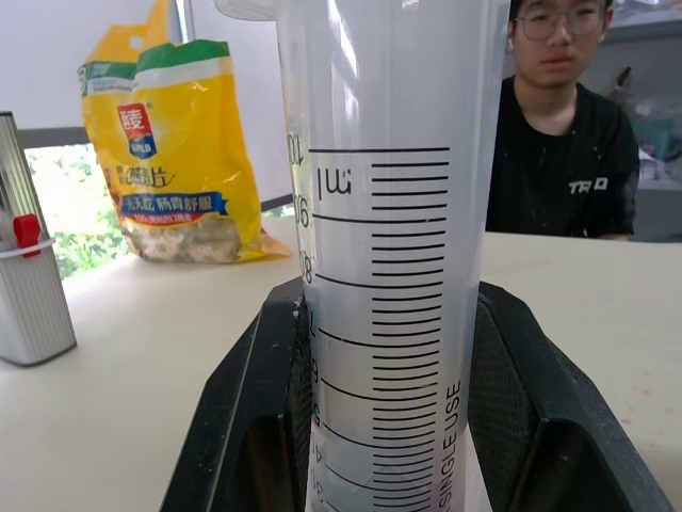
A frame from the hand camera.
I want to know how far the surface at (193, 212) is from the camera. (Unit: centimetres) The surface at (193, 212) sits about 45.5 cm away.
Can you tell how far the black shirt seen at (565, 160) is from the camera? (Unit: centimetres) 87.5 cm.
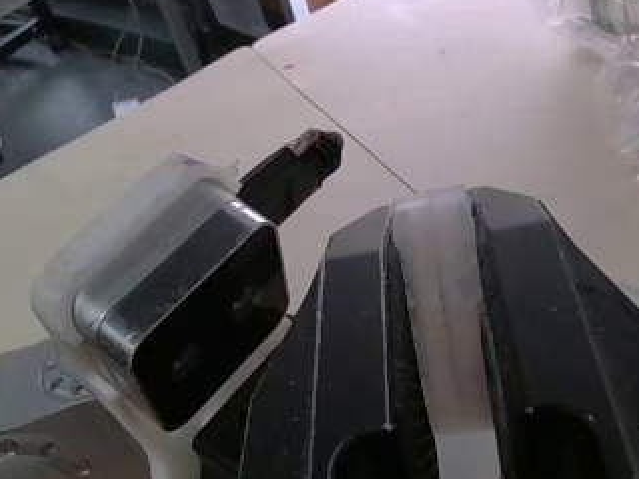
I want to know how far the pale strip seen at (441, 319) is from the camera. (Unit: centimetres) The pale strip seen at (441, 319) sits about 8.3 cm away.
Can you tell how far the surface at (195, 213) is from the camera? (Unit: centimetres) 17.1 cm.
